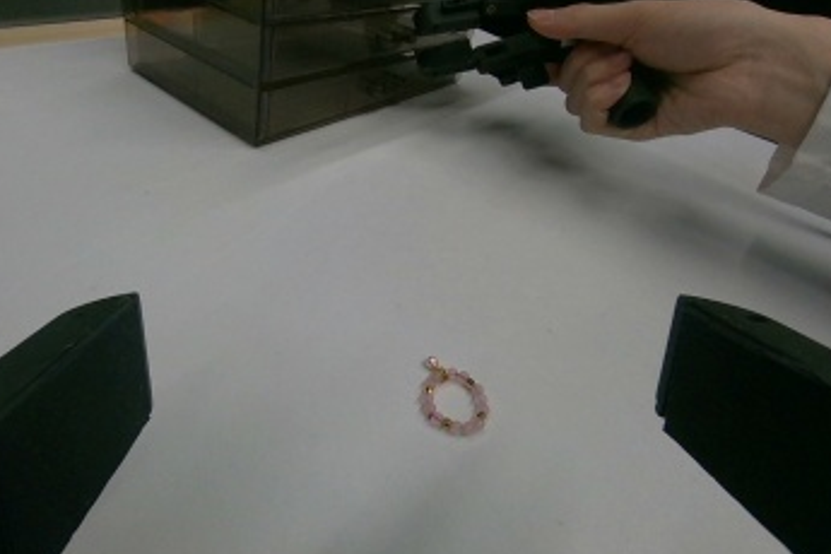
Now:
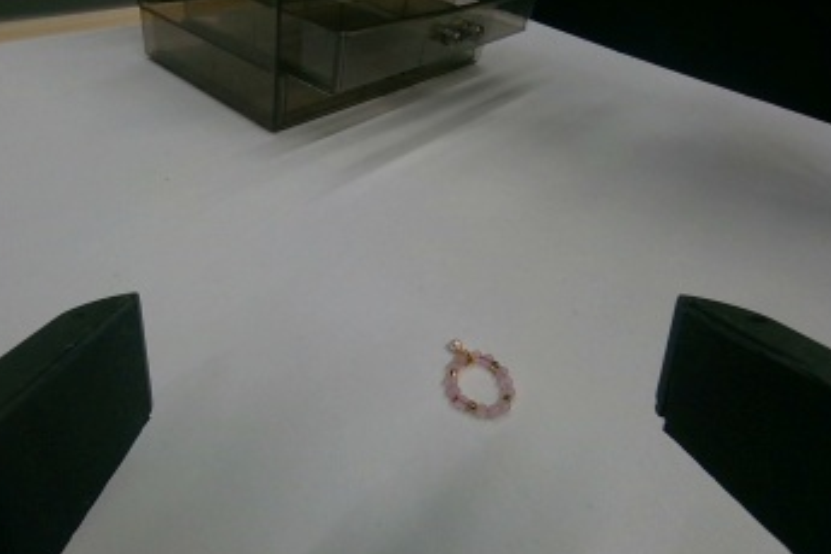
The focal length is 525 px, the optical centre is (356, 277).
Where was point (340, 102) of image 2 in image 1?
[323, 118]
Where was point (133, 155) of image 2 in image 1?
[114, 167]
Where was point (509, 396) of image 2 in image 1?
[483, 413]
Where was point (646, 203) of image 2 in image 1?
[620, 223]
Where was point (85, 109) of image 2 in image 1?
[66, 120]
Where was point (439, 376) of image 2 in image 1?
[415, 393]
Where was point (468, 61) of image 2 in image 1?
[449, 80]
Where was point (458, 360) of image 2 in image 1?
[434, 377]
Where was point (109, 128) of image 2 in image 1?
[90, 140]
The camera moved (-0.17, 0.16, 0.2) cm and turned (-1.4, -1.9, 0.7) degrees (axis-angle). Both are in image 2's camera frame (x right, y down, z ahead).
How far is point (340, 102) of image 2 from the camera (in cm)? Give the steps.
Match in image 1: (323, 118)
Lens distortion: small
Corrected for the turn = (323, 118) rotated by (1.4, 1.9, -0.7) degrees = (338, 104)
Disparity in x = 338 - 340 = -2 px, too small to triangulate
Estimated depth: about 34.1 cm
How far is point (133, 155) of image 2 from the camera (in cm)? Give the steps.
Match in image 1: (114, 167)
Lens distortion: small
Corrected for the turn = (114, 167) rotated by (1.4, 1.9, -0.7) degrees = (132, 158)
Disparity in y = 158 - 155 = 3 px, too small to triangulate
Estimated depth: about 27.2 cm
